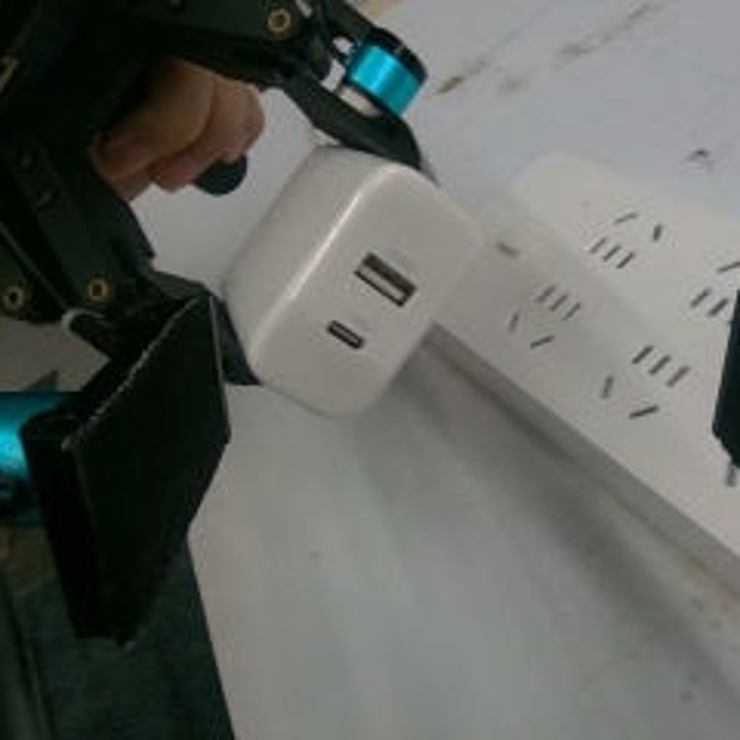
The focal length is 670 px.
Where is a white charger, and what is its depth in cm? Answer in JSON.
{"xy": [359, 254], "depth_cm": 11.9}
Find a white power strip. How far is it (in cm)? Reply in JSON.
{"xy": [584, 316], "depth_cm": 21.2}
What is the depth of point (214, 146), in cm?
21.6
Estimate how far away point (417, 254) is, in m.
0.12
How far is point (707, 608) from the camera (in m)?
0.18
